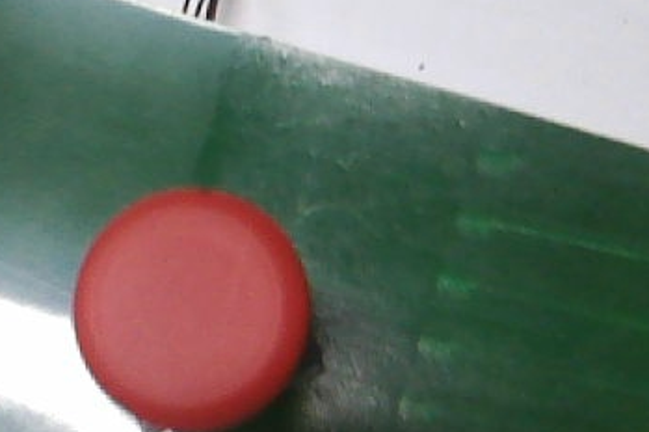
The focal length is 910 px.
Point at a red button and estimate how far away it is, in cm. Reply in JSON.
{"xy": [196, 310], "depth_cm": 14.5}
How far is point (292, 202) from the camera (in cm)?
21.9
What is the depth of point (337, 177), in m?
0.219
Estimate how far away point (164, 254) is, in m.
0.147
